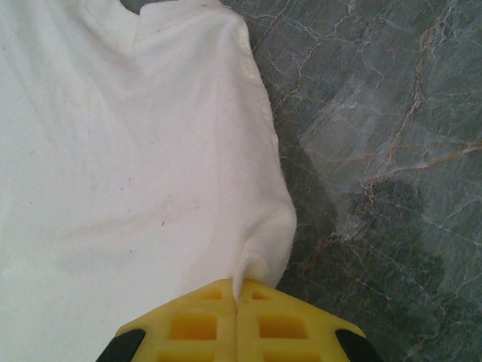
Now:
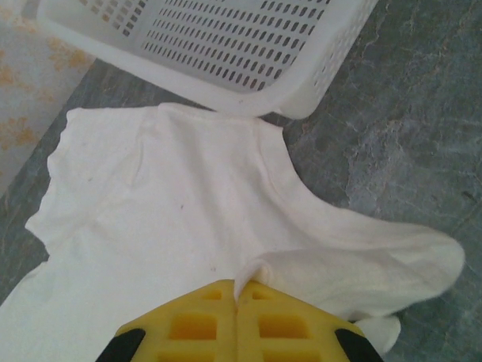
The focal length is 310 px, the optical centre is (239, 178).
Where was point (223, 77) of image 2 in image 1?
out of view
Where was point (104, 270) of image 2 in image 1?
out of view
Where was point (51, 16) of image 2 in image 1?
out of view
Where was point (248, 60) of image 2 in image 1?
out of view
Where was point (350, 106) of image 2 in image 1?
out of view
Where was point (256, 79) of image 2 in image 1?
out of view
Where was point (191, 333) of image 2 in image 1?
on the gripper
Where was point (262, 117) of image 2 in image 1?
out of view
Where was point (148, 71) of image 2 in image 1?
out of view
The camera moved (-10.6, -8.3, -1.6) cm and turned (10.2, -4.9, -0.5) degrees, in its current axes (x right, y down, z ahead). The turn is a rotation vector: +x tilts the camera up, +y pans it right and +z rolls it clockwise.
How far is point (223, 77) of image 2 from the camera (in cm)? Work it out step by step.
Match in image 1: out of view, so can't triangulate
Estimated depth: about 31.6 cm
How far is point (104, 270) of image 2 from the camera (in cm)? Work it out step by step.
Match in image 1: out of view, so can't triangulate
Estimated depth: about 33.8 cm
